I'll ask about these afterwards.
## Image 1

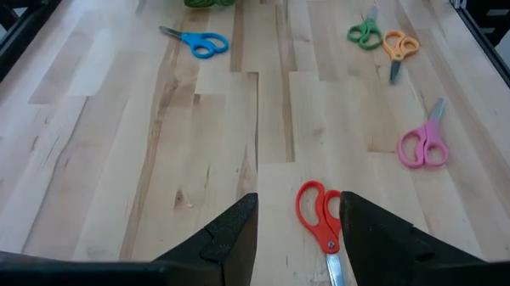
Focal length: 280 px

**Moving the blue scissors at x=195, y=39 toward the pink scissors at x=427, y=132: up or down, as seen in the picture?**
Down.

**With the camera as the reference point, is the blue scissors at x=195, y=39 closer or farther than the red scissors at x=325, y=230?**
Farther.

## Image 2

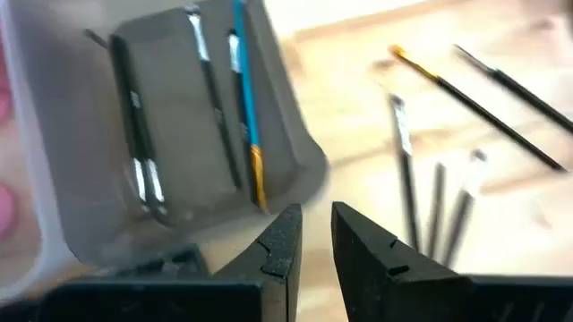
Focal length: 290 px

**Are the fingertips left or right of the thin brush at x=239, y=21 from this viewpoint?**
Right.

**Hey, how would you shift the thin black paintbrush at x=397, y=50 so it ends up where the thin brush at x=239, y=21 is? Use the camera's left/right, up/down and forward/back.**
Left 13.2 centimetres, up 2.3 centimetres and back 0.3 centimetres.

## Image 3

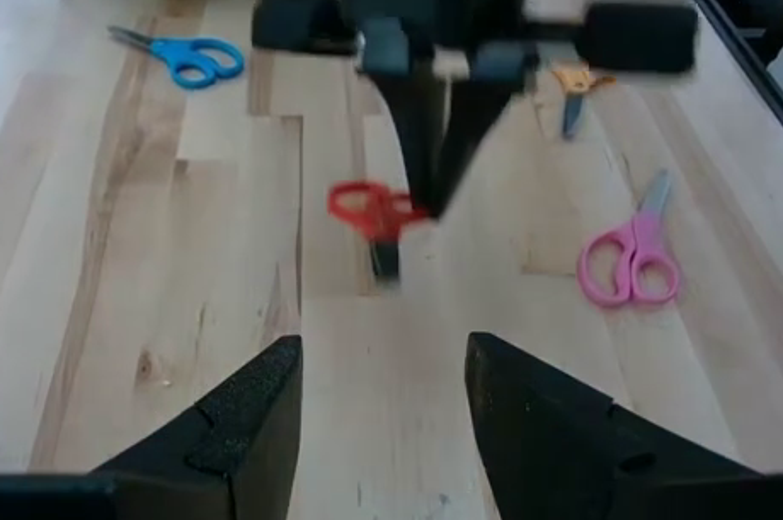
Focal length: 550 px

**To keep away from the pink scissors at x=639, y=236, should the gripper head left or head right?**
Left.

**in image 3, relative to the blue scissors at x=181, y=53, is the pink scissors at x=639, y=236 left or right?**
Right.

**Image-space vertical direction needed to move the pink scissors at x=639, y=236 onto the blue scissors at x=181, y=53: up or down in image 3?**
Up.

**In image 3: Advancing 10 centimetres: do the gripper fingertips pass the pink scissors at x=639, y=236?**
No.

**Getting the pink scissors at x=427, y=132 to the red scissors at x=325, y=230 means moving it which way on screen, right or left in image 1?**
Left.

